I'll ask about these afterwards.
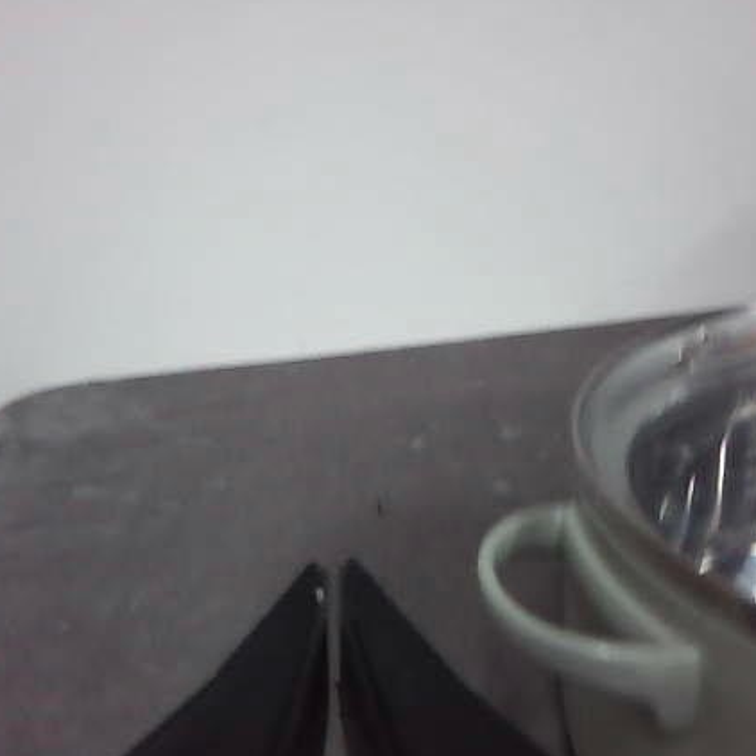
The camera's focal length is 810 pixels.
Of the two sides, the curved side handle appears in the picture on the right.
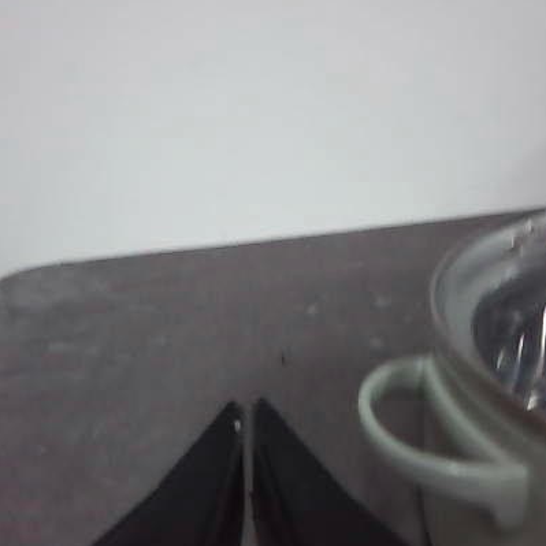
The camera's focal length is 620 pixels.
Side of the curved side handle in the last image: right.
